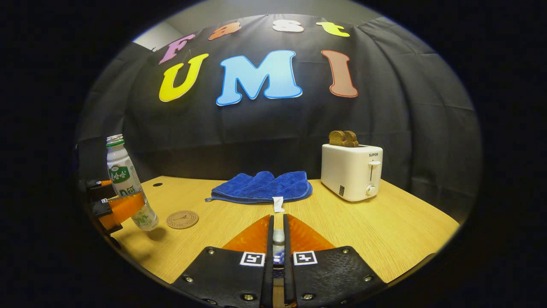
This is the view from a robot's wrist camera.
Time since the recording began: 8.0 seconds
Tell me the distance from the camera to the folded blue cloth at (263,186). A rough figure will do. ~16 in
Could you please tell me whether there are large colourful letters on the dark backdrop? Yes, there are large colourful letters on the dark backdrop.
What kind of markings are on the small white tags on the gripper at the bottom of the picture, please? Black-and-white square marker patterns
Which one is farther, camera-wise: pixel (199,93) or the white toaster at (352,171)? Pixel (199,93)
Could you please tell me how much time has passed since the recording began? It has been 8.0 seconds since the recording began.
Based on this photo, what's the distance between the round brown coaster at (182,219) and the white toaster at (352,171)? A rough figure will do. ~18 in
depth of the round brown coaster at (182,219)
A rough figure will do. ~10 in
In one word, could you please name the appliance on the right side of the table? Toaster
